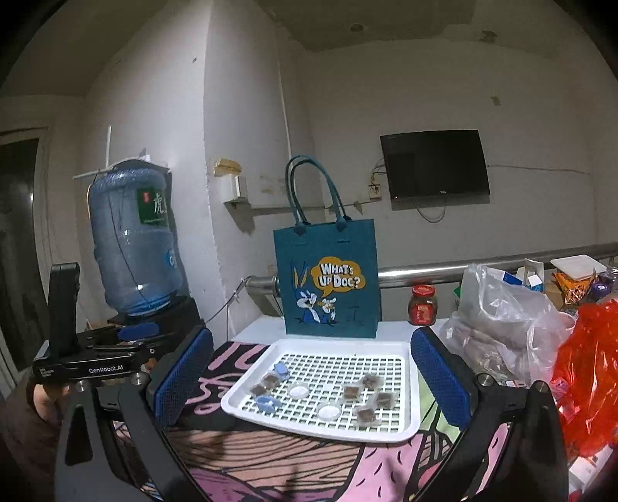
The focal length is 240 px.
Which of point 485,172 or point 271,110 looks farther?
point 485,172

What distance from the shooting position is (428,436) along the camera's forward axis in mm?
239

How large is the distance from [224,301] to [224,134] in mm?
550

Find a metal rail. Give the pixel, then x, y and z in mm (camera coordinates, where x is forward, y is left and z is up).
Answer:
(425, 275), at (609, -319, -44)

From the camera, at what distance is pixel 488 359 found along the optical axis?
309 millimetres

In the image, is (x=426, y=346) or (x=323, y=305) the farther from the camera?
(x=323, y=305)

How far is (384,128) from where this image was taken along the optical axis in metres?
1.490

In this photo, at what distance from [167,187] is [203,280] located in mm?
339

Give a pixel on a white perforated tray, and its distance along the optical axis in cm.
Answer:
(409, 385), 33.0 cm

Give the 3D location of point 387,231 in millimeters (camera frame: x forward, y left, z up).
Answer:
(1644, -554, 200)

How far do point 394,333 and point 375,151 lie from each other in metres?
1.402

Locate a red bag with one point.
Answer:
[587,370]

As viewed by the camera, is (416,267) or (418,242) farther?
(418,242)

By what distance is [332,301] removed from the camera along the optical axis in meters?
0.613

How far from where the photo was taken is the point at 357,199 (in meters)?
1.669

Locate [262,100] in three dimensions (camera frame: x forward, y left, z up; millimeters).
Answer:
(926, 226, 753)

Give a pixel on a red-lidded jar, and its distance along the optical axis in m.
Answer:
[423,304], 0.561 m

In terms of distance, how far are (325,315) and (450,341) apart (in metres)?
0.331

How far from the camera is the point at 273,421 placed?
0.288 m

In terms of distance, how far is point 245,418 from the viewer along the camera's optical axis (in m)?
0.298

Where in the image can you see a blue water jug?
[133,243]

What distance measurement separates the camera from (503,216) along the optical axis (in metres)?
1.304
